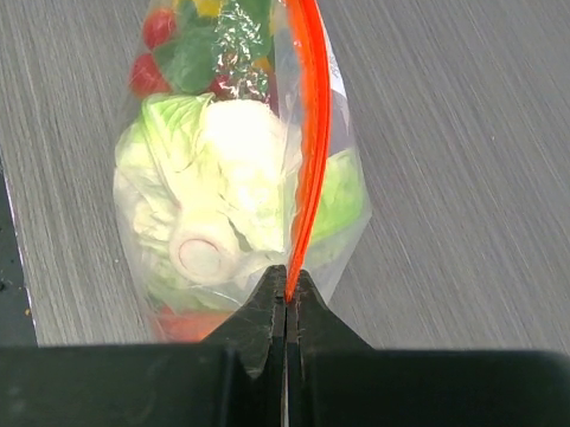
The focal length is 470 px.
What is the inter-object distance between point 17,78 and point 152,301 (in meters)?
0.234

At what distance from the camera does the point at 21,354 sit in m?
0.036

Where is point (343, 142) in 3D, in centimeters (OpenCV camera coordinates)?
(2.7, -3.3, 21.4)

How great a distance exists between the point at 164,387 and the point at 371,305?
13.67 inches

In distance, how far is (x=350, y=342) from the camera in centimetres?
8.7

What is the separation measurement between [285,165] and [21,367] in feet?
0.548

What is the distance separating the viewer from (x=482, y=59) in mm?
511

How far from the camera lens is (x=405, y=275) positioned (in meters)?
0.385

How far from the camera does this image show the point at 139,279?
230 mm

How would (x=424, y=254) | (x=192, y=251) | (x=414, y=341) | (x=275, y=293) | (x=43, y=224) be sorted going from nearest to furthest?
(x=275, y=293) < (x=192, y=251) < (x=43, y=224) < (x=414, y=341) < (x=424, y=254)

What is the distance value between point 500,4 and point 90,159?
0.503 meters

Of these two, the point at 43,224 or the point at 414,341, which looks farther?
the point at 414,341

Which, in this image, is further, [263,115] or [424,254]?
[424,254]

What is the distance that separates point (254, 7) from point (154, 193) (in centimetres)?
9.3

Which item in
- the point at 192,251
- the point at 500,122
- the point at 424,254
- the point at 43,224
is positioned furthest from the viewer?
the point at 500,122

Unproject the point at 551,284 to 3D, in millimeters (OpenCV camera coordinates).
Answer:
(250, 67, 424)

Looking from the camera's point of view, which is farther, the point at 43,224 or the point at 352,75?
the point at 352,75

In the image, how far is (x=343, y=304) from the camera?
36.0cm

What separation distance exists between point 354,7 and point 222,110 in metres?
0.343

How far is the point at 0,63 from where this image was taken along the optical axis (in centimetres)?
35.5

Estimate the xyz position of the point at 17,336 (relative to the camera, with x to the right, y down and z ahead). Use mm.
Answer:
(-171, 79, 297)

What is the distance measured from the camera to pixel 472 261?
40.9 centimetres

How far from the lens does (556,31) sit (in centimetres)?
56.9
